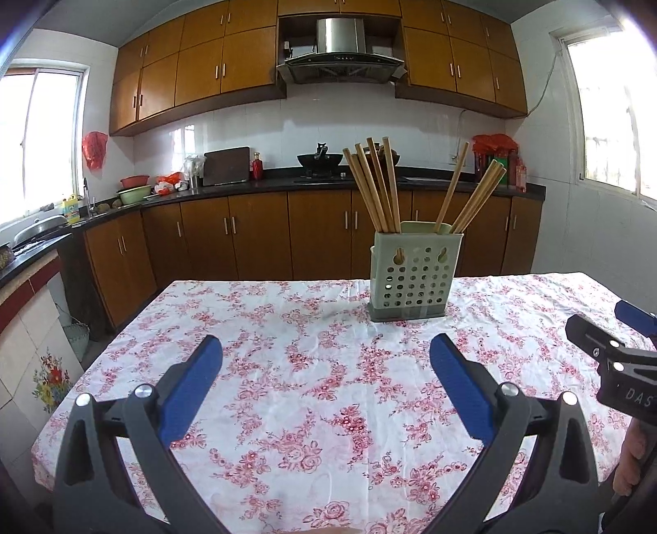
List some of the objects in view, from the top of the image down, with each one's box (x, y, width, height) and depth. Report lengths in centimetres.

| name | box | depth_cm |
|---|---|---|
| wooden chopstick | [355, 143, 35, 90] | 26.6 |
| wooden chopstick | [343, 148, 39, 84] | 26.0 |
| brown wooden cabinet | [228, 193, 64, 88] | 145.1 |
| brown wooden cabinet | [501, 197, 41, 78] | 140.5 |
| brown wooden cabinet | [180, 198, 58, 83] | 144.6 |
| brown wooden cabinet | [142, 203, 49, 86] | 145.2 |

